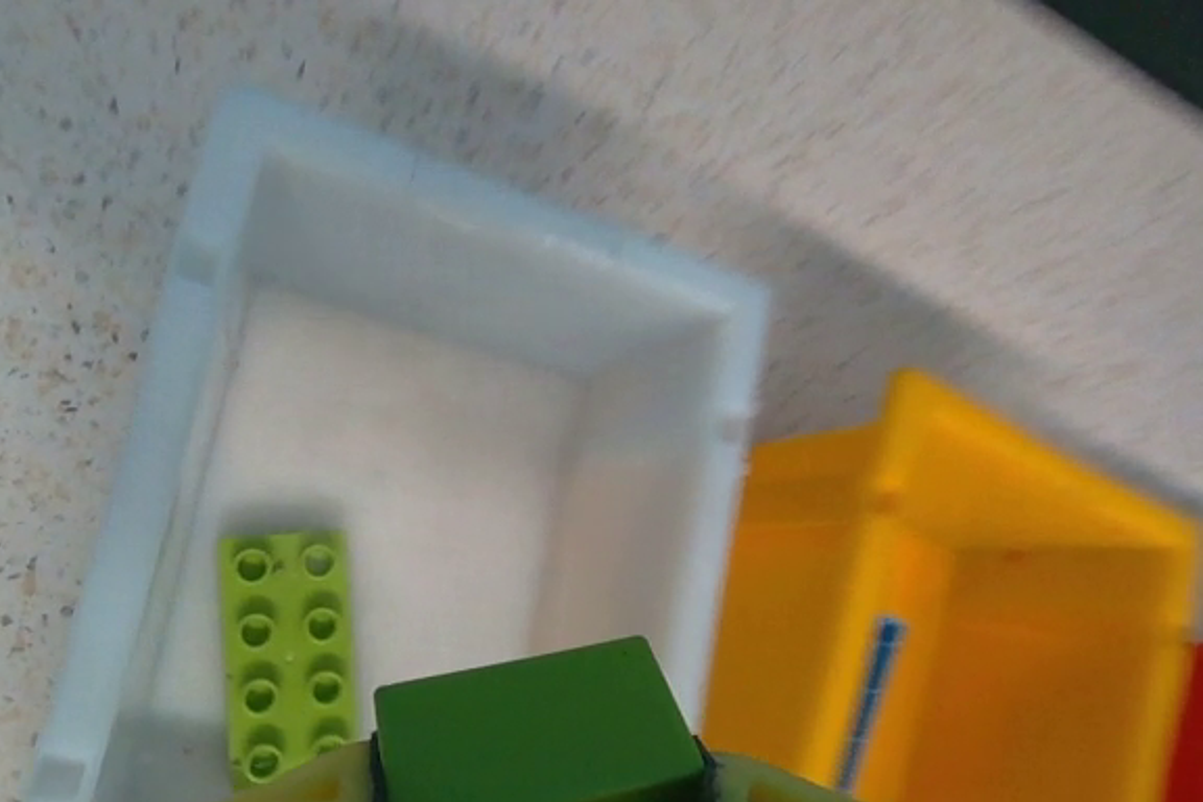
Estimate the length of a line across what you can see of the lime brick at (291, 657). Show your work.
Real size ~ 3.2 cm
Endpoints: (223, 661), (354, 654)
Apparent size = sqrt((354 - 223)**2 + (661 - 654)**2) = 131 px
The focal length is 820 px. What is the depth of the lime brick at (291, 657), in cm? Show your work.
Depth = focal length * real size / apparent size = 820 * 3.2 / 131 = 20.0 cm
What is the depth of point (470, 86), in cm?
24.5
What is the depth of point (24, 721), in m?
0.194
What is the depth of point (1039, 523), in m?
0.242
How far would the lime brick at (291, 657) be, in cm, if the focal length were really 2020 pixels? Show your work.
Depth = focal length * real size / apparent size = 2020 * 3.2 / 131 = 49.3 cm
